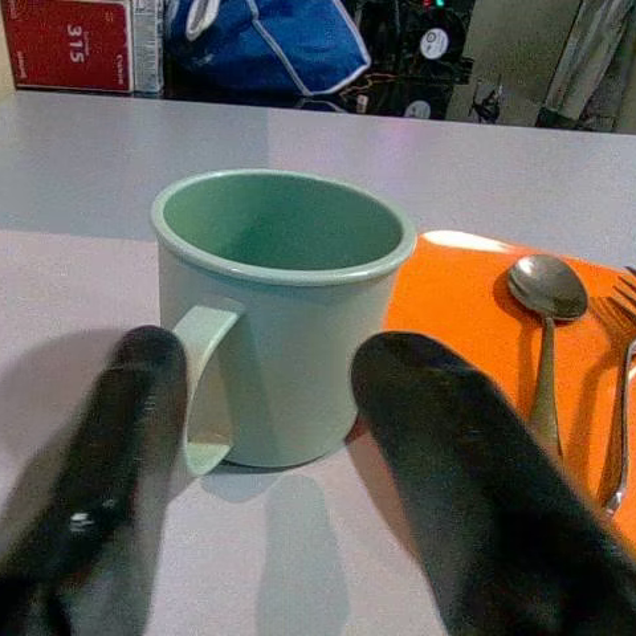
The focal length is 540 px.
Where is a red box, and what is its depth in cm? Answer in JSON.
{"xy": [68, 45], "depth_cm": 67.1}
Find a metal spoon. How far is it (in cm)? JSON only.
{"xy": [545, 284], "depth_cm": 27.6}
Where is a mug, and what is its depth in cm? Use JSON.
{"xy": [259, 278], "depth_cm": 13.8}
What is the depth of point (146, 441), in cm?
6.9
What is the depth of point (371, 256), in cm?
18.3
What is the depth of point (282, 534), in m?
0.166
